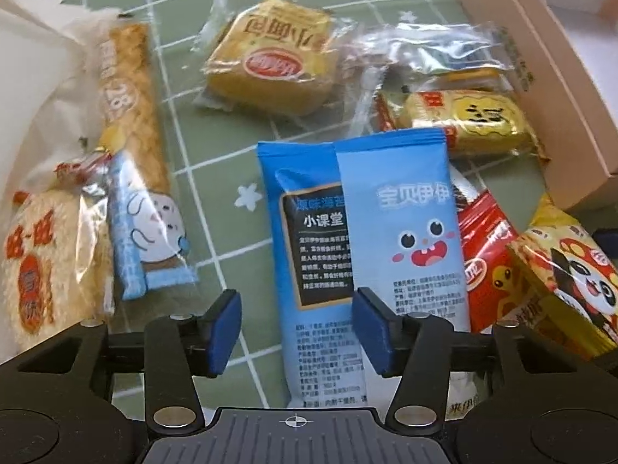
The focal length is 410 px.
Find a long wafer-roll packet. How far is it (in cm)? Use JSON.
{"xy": [149, 239], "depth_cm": 15.7}
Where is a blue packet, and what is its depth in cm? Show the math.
Location: (321, 352)
Edge pixels: (274, 278), (351, 269)
Size in the image = √((351 − 274)² + (278 − 269)²) = 78 px
Real size ≈ 3.3 cm
Depth = focal length × real size ÷ size in the image = 410 × 3.3 ÷ 78 = 17.3 cm
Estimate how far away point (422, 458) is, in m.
0.05
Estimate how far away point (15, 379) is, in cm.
6.0
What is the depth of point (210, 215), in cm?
19.8
